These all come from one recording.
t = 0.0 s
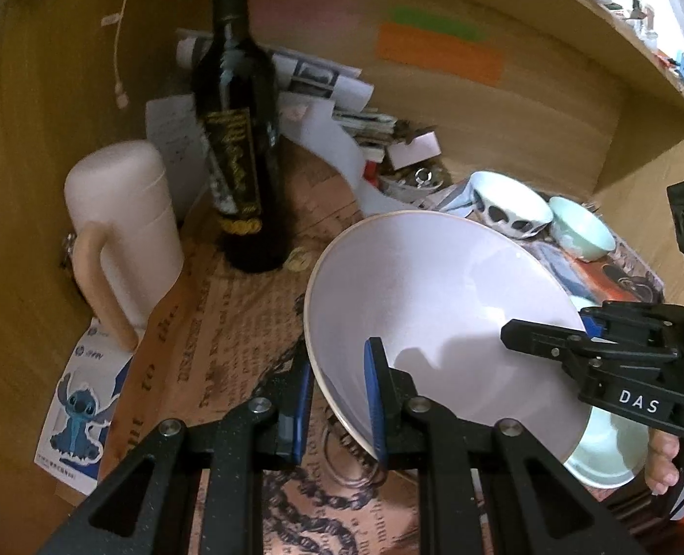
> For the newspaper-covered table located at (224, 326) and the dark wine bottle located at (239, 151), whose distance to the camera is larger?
the newspaper-covered table
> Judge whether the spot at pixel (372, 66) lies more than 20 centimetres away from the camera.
yes
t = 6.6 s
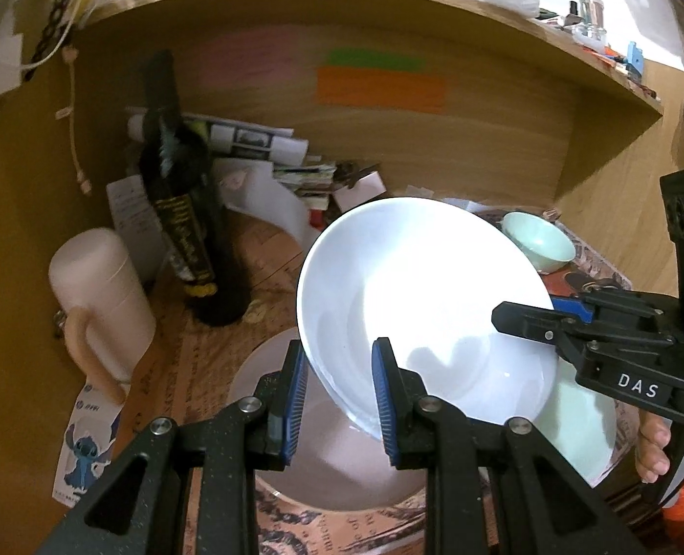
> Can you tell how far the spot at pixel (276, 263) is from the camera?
about 34.2 centimetres
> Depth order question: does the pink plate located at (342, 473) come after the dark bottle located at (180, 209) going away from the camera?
no
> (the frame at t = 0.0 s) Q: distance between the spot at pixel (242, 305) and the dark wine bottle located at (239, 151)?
about 13.5 centimetres
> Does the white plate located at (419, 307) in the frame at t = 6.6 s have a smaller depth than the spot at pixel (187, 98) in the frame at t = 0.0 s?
yes
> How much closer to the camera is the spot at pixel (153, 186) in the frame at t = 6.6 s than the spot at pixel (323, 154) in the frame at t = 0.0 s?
8.4 centimetres
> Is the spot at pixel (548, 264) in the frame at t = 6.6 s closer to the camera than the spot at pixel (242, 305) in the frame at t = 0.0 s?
no
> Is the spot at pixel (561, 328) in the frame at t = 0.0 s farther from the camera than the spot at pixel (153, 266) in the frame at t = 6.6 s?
no
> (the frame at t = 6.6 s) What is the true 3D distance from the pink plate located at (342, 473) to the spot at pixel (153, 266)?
about 31.1 centimetres
